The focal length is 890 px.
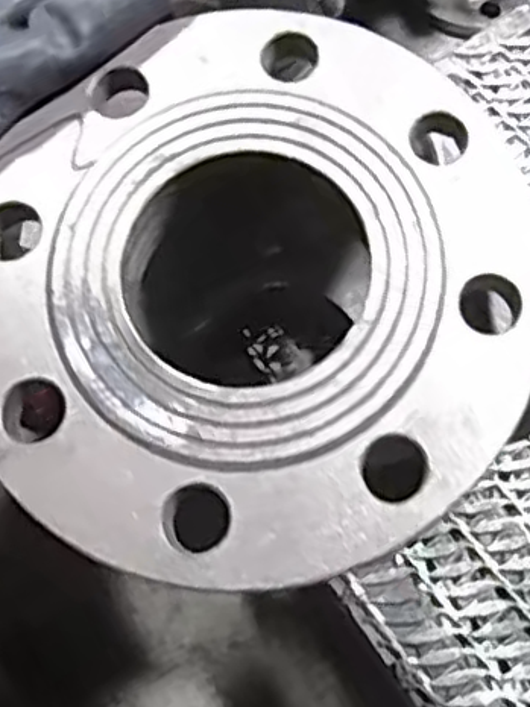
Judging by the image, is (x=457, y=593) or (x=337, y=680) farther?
(x=337, y=680)

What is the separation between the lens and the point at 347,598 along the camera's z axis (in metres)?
0.482

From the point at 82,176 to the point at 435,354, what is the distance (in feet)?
0.439

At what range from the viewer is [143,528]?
27.6 cm

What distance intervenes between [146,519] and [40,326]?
0.070 metres

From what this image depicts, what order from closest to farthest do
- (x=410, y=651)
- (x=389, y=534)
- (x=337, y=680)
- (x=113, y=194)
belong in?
(x=389, y=534) → (x=113, y=194) → (x=410, y=651) → (x=337, y=680)

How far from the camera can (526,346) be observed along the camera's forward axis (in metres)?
0.277

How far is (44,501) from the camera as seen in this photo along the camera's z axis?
0.278 metres

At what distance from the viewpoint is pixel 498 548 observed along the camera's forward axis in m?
0.479

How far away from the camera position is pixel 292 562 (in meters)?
0.270

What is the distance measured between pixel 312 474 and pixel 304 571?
28 millimetres

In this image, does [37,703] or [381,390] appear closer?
[381,390]

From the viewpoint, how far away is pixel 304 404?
0.277 meters

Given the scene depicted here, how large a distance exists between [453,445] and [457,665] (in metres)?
0.236

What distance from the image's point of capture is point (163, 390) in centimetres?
28.3

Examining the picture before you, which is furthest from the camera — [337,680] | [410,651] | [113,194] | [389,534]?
[337,680]

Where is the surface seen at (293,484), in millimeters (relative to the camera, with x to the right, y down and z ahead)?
(9, 39, 275)

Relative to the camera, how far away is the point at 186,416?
0.919ft

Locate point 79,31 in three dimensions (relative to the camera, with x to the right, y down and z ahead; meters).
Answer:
(-0.063, -0.109, 0.296)

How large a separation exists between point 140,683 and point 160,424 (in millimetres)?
454

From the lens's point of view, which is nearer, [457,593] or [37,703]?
[457,593]

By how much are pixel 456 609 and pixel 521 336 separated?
9.46 inches

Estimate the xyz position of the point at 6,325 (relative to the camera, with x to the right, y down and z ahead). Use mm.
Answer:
(-82, -10, 293)
